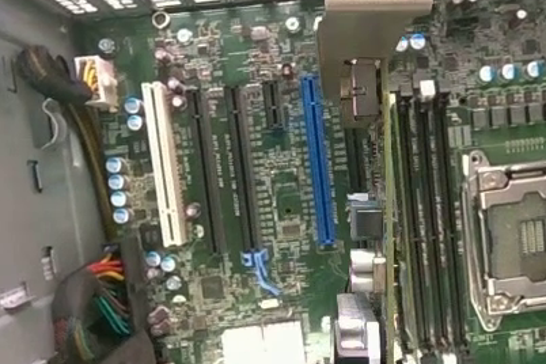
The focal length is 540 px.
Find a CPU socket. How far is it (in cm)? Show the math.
Location: (531, 234)
Edges: (524, 165), (538, 310)
Apparent size = sqrt((538 - 524)**2 + (310 - 165)**2) = 146 px
True size ~ 8.4 cm
Distance from the camera = focal length * true size / apparent size = 540 * 8.4 / 146 = 31.1 cm
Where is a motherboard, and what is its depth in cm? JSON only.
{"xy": [541, 269], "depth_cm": 30.9}
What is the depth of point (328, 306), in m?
0.309
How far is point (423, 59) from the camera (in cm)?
29.8
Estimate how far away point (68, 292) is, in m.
0.241
